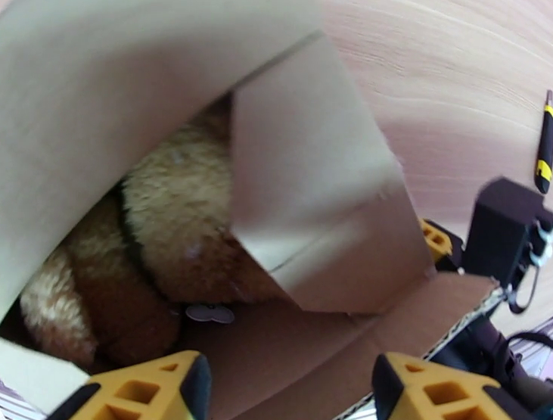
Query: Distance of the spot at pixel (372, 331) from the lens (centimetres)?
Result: 12.9cm from the camera.
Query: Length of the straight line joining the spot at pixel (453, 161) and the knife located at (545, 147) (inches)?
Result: I'd say 8.3in.
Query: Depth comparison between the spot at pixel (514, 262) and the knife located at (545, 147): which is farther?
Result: The knife located at (545, 147) lies farther out.
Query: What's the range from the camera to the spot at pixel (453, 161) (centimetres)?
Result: The spot at pixel (453, 161) sits about 32.0cm away.
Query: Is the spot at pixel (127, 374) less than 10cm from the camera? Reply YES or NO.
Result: YES
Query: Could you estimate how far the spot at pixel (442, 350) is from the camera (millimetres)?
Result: Maybe 165mm.
